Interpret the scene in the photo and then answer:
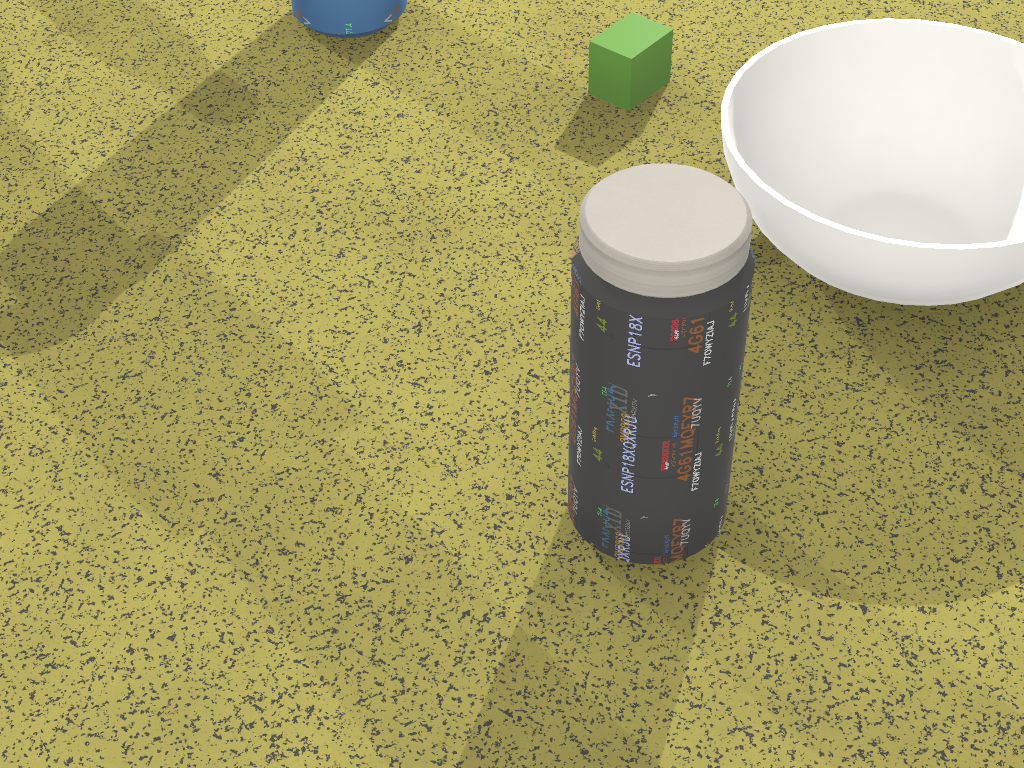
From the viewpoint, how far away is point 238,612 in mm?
595

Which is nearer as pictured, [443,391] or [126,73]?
[443,391]

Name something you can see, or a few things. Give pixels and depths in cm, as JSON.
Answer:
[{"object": "block", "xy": [630, 61], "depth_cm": 80.6}, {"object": "jar", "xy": [656, 359], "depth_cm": 52.9}]

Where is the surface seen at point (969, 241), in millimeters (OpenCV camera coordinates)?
(211, -66, 739)

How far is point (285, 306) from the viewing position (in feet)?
2.36

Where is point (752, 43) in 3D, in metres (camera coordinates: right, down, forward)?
(0.130, -0.185, 0.871)

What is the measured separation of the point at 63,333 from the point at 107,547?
0.13 m

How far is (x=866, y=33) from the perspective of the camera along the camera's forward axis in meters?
0.76

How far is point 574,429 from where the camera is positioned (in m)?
0.58

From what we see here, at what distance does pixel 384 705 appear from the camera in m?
0.56

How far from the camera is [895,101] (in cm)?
77.4

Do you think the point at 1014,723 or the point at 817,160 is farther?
the point at 817,160

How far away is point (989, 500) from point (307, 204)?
346mm

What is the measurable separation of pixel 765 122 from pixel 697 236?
0.26m

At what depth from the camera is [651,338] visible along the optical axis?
1.714ft

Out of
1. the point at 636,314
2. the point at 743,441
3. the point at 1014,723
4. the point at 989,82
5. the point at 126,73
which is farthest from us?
the point at 126,73

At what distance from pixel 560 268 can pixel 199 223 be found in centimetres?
17.5

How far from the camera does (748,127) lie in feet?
2.43
